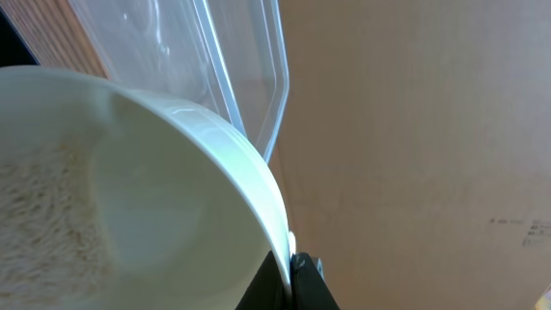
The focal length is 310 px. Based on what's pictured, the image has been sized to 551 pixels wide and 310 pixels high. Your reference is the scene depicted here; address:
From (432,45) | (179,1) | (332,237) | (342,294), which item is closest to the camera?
(179,1)

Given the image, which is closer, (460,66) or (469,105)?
(460,66)

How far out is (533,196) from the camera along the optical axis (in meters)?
0.71

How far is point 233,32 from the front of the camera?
1.202ft

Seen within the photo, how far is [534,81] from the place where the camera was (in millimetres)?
544

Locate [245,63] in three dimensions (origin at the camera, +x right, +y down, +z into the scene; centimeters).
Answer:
(-3.7, -11.3, 38.8)

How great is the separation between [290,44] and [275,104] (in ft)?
0.89

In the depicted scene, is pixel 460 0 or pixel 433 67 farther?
pixel 433 67

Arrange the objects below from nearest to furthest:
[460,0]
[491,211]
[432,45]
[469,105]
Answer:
1. [460,0]
2. [432,45]
3. [469,105]
4. [491,211]

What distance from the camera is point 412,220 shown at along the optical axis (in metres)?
0.84

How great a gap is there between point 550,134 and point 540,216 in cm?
27.1

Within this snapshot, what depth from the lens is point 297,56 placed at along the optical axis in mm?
603

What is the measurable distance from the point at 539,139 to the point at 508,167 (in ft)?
0.28

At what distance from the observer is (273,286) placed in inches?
2.76

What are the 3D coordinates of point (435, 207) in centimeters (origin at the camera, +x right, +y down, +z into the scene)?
(41.6, 13.5, 79.5)

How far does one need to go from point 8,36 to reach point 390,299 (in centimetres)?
130.7

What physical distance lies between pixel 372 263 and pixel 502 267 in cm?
38.4

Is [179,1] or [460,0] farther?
[460,0]

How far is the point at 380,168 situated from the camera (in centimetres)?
74.5

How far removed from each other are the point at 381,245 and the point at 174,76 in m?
0.83

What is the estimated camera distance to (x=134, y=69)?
0.876 feet

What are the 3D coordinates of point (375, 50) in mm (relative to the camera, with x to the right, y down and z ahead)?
(184, -191, 567)

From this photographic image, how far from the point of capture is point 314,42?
0.58m
